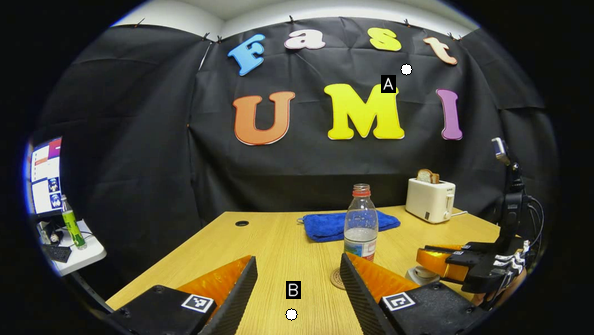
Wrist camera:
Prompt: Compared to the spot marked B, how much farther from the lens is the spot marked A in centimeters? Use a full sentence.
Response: In this image, the spot marked A is behind the spot marked B by roughly 46.8 centimetres.

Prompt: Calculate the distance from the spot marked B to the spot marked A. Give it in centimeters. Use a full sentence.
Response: The distance of the spot marked B from the spot marked A is about 111.6 centimetres.

